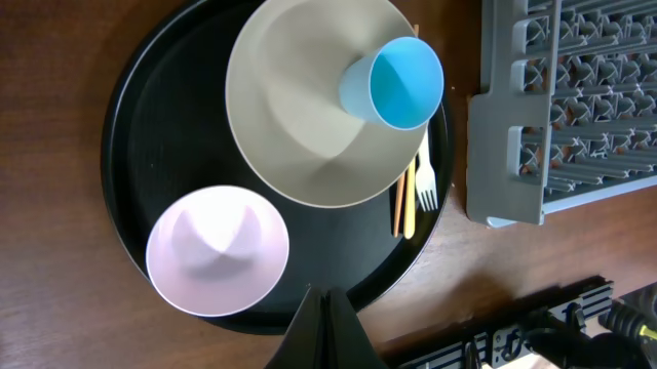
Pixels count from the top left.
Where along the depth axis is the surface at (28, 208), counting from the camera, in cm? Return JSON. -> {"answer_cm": 27.5}
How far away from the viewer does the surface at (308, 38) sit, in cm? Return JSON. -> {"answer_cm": 32.7}
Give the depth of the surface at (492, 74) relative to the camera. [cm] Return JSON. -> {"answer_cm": 38.5}
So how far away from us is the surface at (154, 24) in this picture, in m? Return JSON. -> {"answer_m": 0.285}
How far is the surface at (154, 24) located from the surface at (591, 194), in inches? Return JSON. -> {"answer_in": 23.4}
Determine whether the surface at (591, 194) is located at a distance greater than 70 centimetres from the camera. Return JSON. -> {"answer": false}
